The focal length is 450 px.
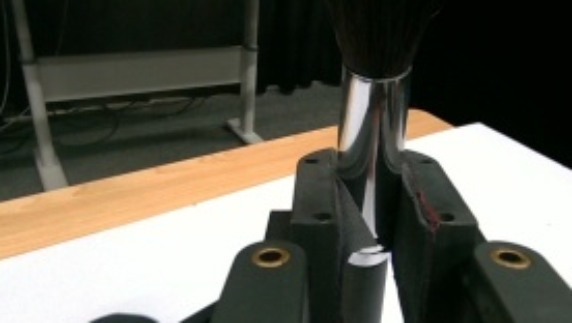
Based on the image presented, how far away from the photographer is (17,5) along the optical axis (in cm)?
130.9

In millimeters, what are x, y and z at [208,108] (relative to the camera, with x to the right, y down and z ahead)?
(-366, -252, 2188)

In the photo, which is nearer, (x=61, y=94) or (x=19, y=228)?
(x=19, y=228)

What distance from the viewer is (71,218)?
377 mm

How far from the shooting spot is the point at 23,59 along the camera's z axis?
1.387 m

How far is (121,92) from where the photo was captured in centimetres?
164.2

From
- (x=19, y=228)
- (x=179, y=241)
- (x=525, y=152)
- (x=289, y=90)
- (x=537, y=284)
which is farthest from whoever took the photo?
(x=289, y=90)

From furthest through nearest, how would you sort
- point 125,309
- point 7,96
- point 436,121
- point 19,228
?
point 7,96, point 436,121, point 19,228, point 125,309

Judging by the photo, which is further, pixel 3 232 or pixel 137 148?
pixel 137 148

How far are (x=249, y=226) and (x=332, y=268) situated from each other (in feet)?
0.931

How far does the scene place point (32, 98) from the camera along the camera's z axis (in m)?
1.458

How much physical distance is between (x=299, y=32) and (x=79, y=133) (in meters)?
1.095

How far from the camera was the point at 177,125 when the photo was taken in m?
2.015

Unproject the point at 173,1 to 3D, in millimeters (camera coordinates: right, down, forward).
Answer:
(-388, -558, 1599)

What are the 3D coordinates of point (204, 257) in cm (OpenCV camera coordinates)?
(-5.7, 6.9, 32.4)

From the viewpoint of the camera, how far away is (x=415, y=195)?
85mm

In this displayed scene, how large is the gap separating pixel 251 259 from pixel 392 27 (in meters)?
0.044

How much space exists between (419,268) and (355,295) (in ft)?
0.049

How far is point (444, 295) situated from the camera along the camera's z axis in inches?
3.01

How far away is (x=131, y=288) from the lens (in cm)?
29.5

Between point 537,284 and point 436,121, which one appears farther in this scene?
point 436,121

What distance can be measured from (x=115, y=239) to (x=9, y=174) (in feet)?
4.954

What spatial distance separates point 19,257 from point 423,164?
0.996ft
